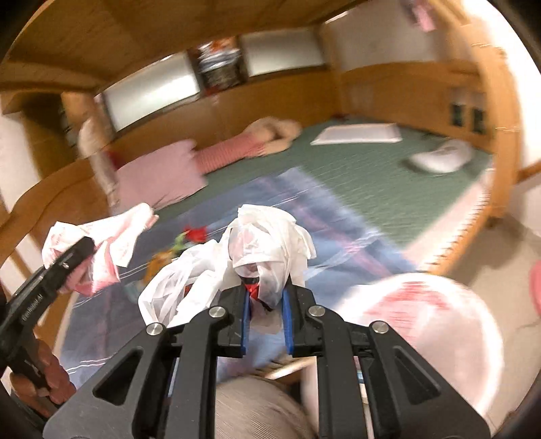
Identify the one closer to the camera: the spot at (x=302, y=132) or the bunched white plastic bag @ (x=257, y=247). the bunched white plastic bag @ (x=257, y=247)
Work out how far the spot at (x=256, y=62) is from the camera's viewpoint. It's roughly 1.28 m from the lens.
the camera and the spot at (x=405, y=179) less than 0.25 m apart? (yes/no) no
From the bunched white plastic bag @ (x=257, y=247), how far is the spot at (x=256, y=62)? I get 1.70 m.
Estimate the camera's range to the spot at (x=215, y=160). I'd estimate 1.16 m.
